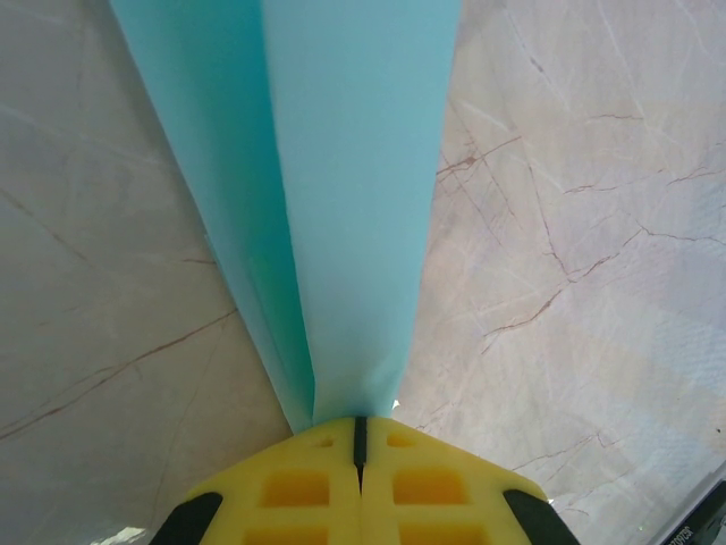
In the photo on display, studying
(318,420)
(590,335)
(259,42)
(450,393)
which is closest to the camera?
(259,42)

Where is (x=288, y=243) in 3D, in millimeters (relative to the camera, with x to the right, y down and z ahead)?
(-10, -5, 68)

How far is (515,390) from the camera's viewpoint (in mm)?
126

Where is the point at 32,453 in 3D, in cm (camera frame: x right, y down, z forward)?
(-4.4, 2.4, 6.0)

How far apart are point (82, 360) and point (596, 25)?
0.113 meters

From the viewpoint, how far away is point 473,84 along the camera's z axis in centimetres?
8.0

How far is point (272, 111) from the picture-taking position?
61mm

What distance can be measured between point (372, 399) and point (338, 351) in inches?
0.63

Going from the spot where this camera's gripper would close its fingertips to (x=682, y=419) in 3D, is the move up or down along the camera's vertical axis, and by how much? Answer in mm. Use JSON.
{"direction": "down", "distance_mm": 44}

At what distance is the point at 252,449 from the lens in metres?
0.081

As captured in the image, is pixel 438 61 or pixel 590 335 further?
pixel 590 335

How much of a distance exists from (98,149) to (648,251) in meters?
0.155

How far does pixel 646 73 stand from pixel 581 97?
26mm

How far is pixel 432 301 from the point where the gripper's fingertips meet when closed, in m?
0.033

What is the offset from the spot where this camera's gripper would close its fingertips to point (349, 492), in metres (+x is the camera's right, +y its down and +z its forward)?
(-0.002, -0.005, -0.031)

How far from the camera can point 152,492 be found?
72mm

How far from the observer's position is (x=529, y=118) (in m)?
0.091

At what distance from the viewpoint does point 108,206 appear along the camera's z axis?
55 millimetres

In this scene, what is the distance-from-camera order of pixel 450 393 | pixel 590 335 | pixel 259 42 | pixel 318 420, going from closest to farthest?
1. pixel 259 42
2. pixel 318 420
3. pixel 450 393
4. pixel 590 335

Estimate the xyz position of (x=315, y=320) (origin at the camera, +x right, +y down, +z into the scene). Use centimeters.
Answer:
(-0.7, 0.8, 7.5)

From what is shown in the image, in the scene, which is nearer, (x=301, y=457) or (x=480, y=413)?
(x=301, y=457)

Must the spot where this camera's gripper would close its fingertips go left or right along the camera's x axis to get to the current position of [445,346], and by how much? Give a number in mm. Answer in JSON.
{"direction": "right", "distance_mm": 19}

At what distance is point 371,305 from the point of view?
81mm

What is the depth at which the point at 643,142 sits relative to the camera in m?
0.119

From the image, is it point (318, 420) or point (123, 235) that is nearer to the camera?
point (123, 235)

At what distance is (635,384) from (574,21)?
0.149m

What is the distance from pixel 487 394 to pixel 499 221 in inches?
1.92
